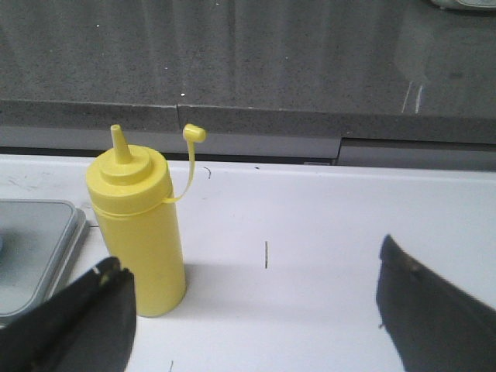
Distance from the claw tips to the bottle is estimated at 17.9 centimetres.
